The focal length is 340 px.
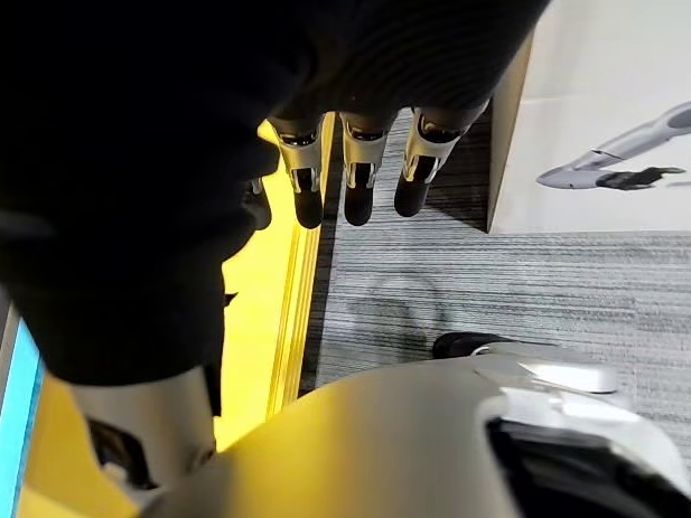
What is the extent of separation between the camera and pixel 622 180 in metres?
0.362

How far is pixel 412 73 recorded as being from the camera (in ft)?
0.224

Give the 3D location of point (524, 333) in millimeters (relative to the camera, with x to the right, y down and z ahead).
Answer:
(268, 113, 512)

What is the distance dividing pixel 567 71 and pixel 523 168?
13.3cm

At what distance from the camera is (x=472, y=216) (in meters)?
0.585

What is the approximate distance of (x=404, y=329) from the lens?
587mm

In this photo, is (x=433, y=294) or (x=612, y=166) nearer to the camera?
(x=612, y=166)

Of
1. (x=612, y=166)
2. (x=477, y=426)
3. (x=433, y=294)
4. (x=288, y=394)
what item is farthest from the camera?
(x=433, y=294)

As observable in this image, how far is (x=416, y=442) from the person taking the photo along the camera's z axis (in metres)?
0.077

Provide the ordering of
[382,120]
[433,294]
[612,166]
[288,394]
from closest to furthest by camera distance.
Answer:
[382,120], [612,166], [288,394], [433,294]

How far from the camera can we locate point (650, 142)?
0.297m

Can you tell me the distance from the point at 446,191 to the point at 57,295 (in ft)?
2.018

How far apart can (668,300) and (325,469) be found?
588mm

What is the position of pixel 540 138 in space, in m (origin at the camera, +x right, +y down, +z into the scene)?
(0.169, -0.105, 0.306)

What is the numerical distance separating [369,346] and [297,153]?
1.685ft

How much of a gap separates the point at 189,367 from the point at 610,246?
60.2cm

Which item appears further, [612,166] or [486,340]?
[486,340]

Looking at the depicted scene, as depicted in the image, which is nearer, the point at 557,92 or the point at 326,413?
the point at 326,413

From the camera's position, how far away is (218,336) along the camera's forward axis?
6.6 centimetres

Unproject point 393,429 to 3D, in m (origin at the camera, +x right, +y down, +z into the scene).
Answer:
(0.011, 0.041, 0.080)

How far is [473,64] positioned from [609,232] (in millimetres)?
565

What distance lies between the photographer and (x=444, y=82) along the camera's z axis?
72 mm

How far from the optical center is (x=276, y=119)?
0.353ft
